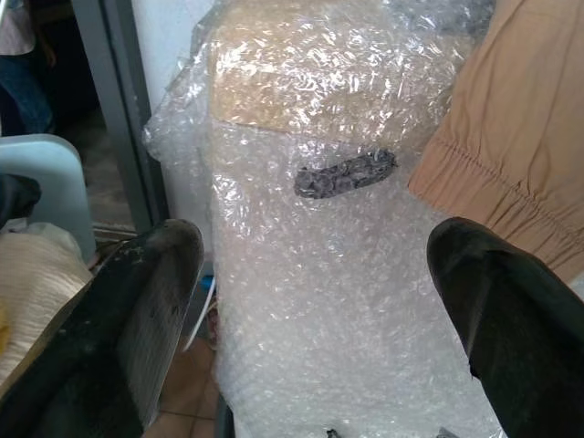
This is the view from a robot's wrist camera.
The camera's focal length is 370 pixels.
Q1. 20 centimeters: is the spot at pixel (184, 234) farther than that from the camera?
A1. No.

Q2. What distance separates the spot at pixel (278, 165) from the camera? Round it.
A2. 18 centimeters.

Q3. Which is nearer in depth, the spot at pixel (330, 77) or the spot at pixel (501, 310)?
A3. The spot at pixel (501, 310).

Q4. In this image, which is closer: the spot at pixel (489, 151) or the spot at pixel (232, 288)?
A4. The spot at pixel (489, 151).

